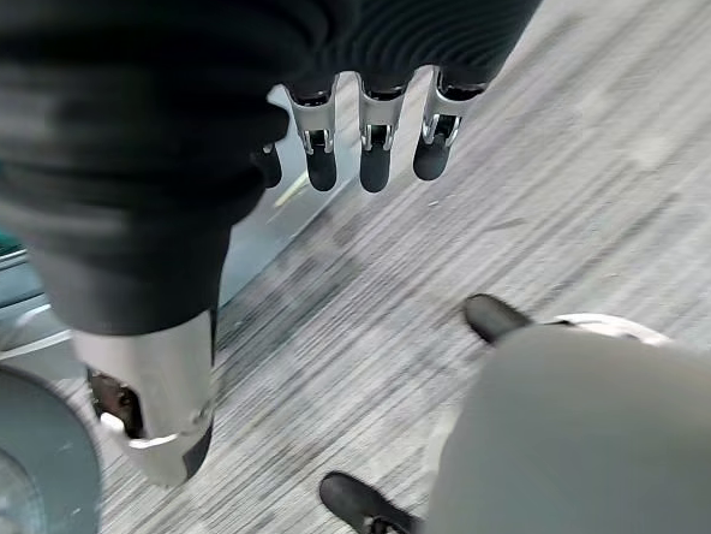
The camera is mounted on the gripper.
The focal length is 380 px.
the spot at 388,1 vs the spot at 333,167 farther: the spot at 333,167
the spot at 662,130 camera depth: 56 cm
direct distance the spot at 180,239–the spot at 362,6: 6 cm
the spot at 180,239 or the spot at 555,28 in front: the spot at 180,239
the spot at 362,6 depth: 7 cm
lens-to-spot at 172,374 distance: 7 cm
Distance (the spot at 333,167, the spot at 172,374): 13 cm
